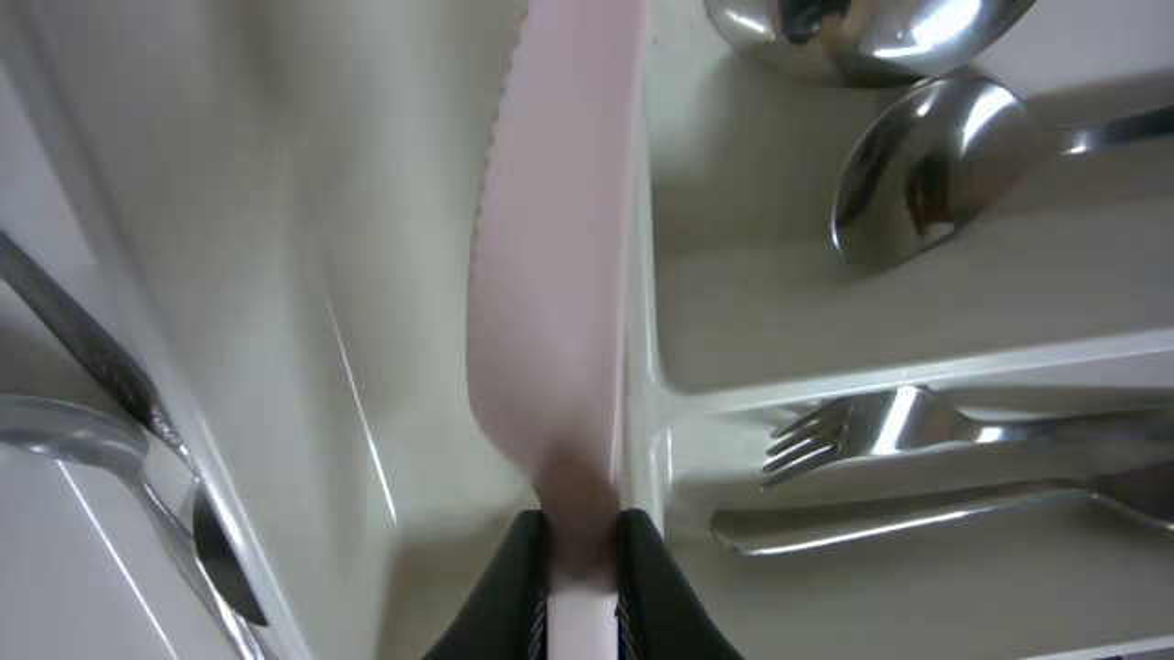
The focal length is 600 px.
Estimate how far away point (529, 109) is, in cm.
7.9
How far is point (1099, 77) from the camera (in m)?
0.142
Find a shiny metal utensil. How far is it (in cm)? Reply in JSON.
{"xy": [837, 43], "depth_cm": 13.2}
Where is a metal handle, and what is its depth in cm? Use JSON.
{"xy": [780, 530], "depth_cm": 18.5}
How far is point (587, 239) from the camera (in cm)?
8.4
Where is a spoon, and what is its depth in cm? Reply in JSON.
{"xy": [63, 431], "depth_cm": 14.9}
